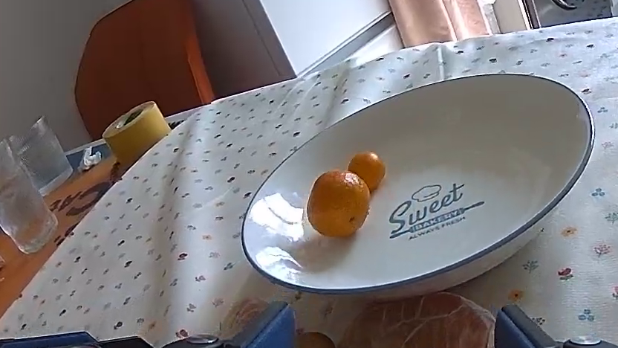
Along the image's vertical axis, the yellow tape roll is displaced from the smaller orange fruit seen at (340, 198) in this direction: up.
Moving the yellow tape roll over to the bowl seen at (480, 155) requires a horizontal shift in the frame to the right.
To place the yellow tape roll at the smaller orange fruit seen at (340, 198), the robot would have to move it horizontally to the right in the image.
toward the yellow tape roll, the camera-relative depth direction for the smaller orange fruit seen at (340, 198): farther
